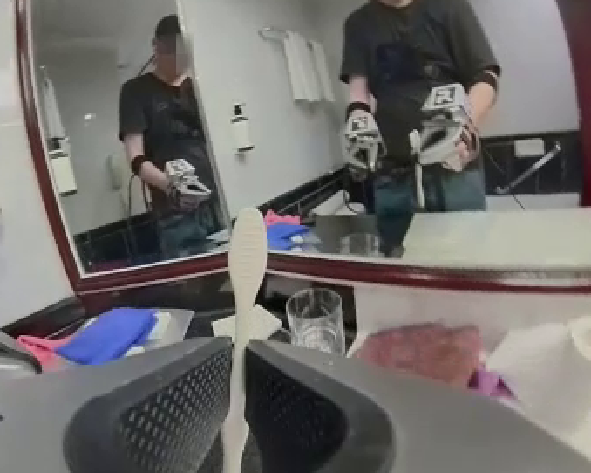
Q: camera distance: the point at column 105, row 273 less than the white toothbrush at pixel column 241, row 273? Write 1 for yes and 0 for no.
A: 0
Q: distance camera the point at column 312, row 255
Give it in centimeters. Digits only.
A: 41.6
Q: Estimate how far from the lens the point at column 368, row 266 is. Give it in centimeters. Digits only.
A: 36.7
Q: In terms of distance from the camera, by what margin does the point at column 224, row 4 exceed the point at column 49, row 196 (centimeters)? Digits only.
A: 39.5
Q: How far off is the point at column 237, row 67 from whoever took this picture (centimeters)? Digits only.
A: 87.2
